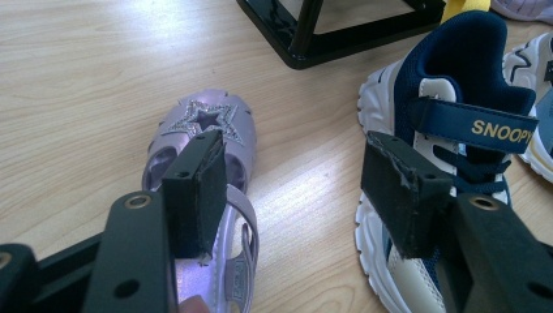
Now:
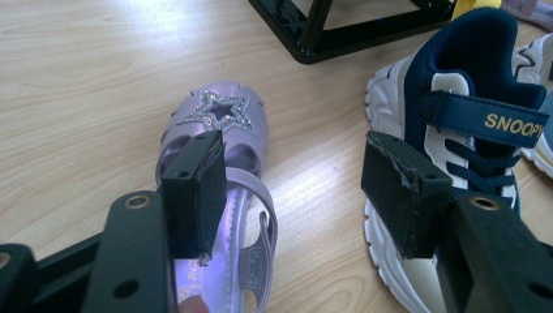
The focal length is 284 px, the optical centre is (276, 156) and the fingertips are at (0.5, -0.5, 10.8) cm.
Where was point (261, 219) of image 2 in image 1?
[243, 232]
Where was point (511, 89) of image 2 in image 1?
[501, 93]
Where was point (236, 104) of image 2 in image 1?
[222, 114]
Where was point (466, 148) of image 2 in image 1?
[454, 154]
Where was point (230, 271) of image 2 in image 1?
[215, 283]
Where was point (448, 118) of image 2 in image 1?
[434, 124]
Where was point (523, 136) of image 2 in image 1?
[511, 142]
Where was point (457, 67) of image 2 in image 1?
[445, 72]
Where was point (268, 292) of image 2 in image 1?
[248, 306]
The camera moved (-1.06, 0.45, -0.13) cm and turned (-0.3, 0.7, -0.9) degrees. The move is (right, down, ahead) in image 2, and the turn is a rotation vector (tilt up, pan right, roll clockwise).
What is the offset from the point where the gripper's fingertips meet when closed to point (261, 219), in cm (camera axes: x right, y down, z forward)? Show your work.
In image 1: (243, 232)
Lens distortion: small
With the camera's turn undone = (243, 232) rotated by (0.3, -0.7, 0.9) degrees = (238, 230)
Disparity in x = 238 - 261 = -23 px
Pixels from centre = 238 - 276 = -38 px
Depth = (focal length · move right - pixels from centre · move ahead) / disparity = (284 · (-1.06) - (-38) · (-0.13)) / (-23) = (-301.04 - 4.94) / (-23) = -305.98 / (-23) = 13.3 cm
Right of the camera = (x - centre x) · depth / focal length = (261 - 276) · 13.3 / 284 = -0.7 cm
Down from the camera = (y - centre y) · depth / focal length = (219 - 156) · 13.3 / 284 = 3.0 cm
From the fingertips = (right, down, depth) - fingertips = (-0.7, 3.0, 13.3) - (0.5, -0.5, 10.8) = (-1.2, 3.5, 2.5) cm
Would closing now pinch that exact spot? no
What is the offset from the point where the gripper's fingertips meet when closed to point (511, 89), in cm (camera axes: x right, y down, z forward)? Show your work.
In image 1: (501, 93)
Lens distortion: small, but the shift is too small to rely on once the turn is undone
Depth ≈ 18.9 cm
Right of the camera ≈ 15.9 cm
Down from the camera ≈ -4.5 cm
From the fingertips = (right, down, depth) - fingertips = (15.9, -4.5, 18.9) - (0.5, -0.5, 10.8) = (15.4, -4.0, 8.1) cm
Would closing now pinch that exact spot? no
